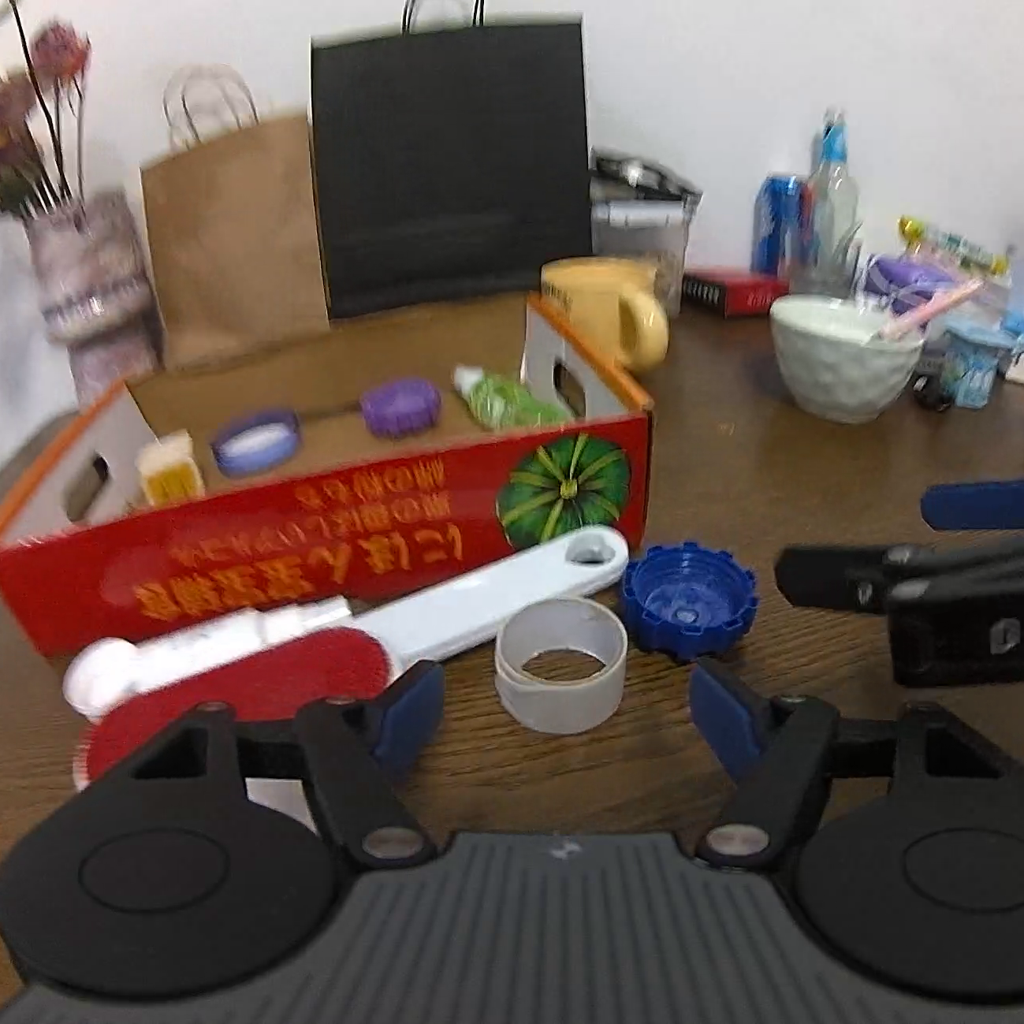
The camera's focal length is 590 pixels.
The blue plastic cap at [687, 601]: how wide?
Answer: about 5.2 cm
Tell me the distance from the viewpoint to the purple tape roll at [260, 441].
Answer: about 36.1 cm
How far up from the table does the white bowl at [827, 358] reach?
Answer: about 6.6 cm
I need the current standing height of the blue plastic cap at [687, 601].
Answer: about 2.1 cm
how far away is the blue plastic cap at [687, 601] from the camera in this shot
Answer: about 22.6 cm
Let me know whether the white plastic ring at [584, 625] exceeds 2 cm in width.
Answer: yes
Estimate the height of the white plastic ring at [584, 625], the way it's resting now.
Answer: about 2.3 cm
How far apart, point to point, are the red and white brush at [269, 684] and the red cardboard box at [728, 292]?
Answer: about 57.5 cm
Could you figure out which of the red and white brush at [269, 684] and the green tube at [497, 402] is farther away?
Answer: the green tube
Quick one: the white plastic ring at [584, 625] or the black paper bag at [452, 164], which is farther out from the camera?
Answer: the black paper bag
